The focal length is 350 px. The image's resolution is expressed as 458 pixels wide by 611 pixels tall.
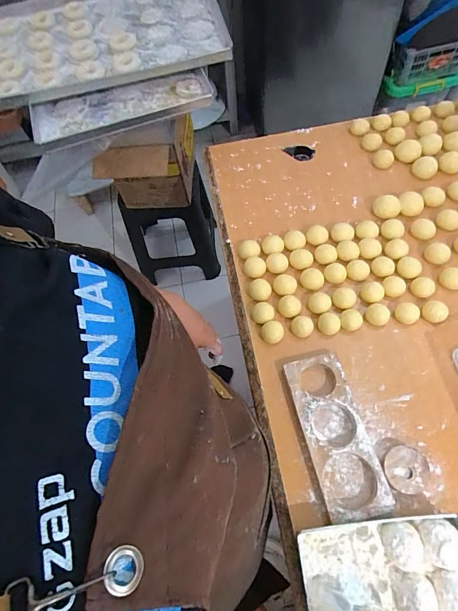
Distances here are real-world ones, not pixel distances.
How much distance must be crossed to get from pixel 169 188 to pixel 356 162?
544 mm

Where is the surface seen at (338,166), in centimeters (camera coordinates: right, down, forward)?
(25.7, -32.7, 82.6)

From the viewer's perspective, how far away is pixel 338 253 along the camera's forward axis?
712 millimetres

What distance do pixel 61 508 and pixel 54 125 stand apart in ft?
2.784

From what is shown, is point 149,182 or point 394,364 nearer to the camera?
point 394,364

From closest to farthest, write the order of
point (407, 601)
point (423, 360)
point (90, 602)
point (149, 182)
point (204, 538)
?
point (90, 602) < point (204, 538) < point (407, 601) < point (423, 360) < point (149, 182)

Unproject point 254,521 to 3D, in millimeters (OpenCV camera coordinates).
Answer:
(27, 230, 367)

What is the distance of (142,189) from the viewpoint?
107.4 cm

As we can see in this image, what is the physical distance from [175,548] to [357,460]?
440 mm

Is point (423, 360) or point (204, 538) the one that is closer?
point (204, 538)

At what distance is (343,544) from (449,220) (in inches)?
25.32

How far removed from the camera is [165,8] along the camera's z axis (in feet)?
2.955

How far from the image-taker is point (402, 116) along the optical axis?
0.864m

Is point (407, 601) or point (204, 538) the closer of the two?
point (204, 538)

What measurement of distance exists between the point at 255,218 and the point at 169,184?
41.9 centimetres

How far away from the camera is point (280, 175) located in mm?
825

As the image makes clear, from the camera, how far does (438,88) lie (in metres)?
1.647

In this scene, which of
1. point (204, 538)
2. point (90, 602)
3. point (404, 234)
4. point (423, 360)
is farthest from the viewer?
point (404, 234)

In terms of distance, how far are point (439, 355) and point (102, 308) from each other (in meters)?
0.596

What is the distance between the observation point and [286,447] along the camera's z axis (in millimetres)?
561

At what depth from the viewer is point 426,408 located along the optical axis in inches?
22.45

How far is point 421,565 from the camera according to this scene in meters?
0.459

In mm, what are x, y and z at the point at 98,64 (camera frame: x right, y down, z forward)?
(-301, -556, 818)
